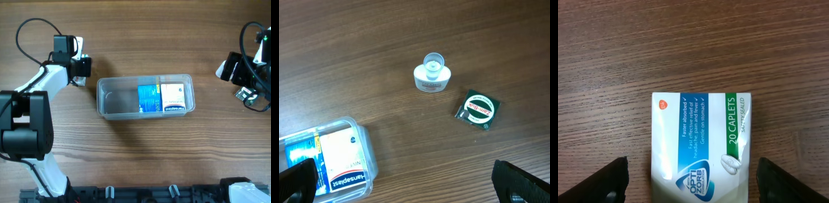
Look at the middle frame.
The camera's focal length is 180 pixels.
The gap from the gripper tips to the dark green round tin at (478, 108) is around 11.6 inches.
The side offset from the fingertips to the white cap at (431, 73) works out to 1.3 inches to the right.
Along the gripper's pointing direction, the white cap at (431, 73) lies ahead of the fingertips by 8.2 inches.
